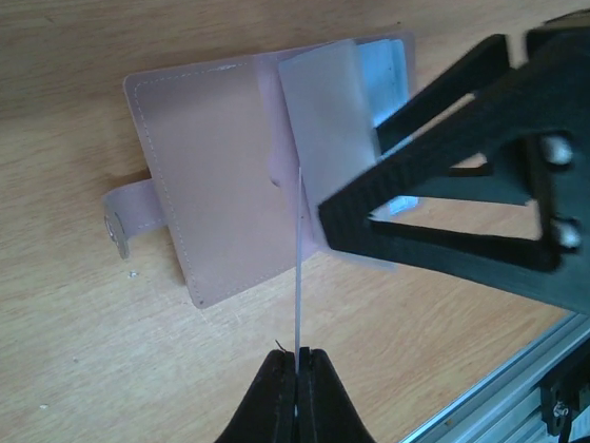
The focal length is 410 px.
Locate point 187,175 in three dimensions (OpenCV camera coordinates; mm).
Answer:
(-48, -20, 183)

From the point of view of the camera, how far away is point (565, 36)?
91 mm

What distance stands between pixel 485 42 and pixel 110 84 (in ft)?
0.485

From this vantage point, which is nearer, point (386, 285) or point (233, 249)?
point (233, 249)

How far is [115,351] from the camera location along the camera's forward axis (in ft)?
0.621

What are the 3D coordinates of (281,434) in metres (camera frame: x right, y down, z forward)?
(-0.002, 0.034, 0.064)

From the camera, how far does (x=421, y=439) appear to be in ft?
1.042

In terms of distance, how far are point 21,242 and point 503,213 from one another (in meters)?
0.304

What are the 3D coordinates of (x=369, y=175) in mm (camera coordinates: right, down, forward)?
(21, -13, 117)

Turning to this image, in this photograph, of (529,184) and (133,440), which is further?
(133,440)

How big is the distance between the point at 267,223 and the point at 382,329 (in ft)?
0.391

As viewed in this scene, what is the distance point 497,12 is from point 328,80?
16.2cm

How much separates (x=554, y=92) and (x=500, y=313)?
0.292 meters

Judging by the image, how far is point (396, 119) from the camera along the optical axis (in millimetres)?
167

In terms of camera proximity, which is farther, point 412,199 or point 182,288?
point 412,199

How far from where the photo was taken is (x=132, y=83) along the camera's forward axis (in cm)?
16.6

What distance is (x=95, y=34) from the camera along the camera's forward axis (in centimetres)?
16.1

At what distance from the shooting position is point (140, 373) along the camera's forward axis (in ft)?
0.648

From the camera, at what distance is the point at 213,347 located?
21.4 cm

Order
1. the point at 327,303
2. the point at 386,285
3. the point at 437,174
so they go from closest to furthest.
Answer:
the point at 437,174 → the point at 327,303 → the point at 386,285

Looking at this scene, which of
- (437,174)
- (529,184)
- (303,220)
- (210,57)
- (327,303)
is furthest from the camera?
(327,303)

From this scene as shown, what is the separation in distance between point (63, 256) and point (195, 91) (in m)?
0.090

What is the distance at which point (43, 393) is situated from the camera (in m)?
0.178
